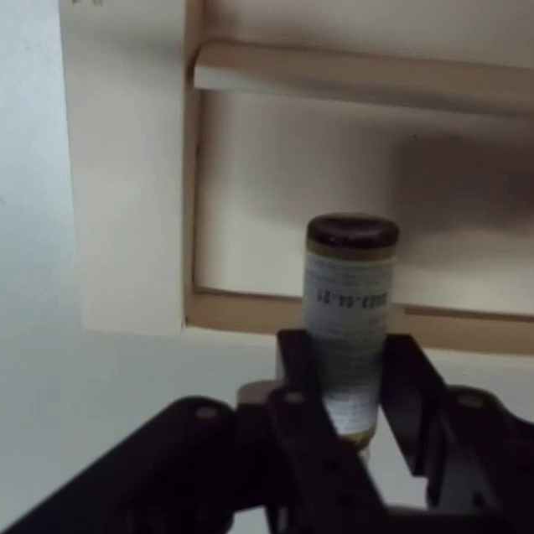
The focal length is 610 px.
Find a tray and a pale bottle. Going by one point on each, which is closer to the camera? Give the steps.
Tray: pixel (130, 209), depth ~ 19.7 cm
Pale bottle: pixel (349, 289), depth ~ 15.7 cm
Depths: 15.7 < 19.7
Closer: pale bottle
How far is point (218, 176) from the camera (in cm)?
20.9
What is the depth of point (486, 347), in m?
0.223
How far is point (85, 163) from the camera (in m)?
0.190
